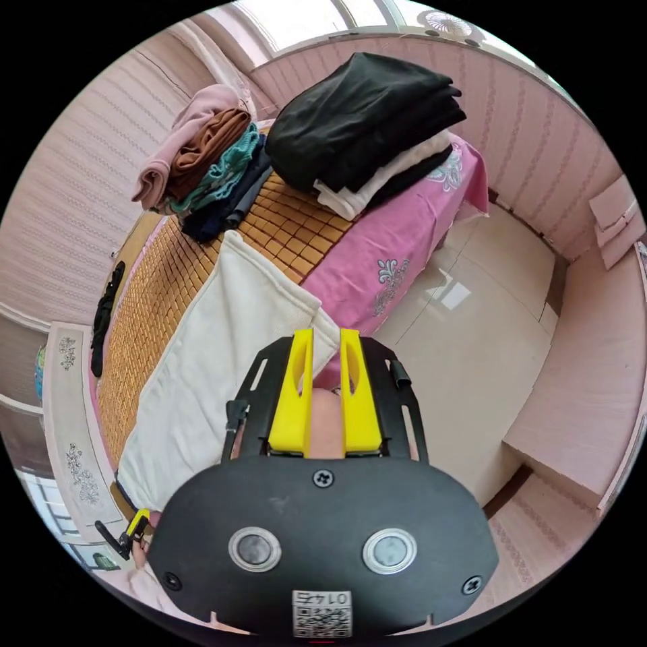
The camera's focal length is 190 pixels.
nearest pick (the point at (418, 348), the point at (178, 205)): The point at (178, 205).
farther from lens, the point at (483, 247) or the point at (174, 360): The point at (483, 247).
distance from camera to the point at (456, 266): 35 in.
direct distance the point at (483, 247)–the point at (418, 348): 31 in.
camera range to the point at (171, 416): 16 in.
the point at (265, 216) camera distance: 17 in.
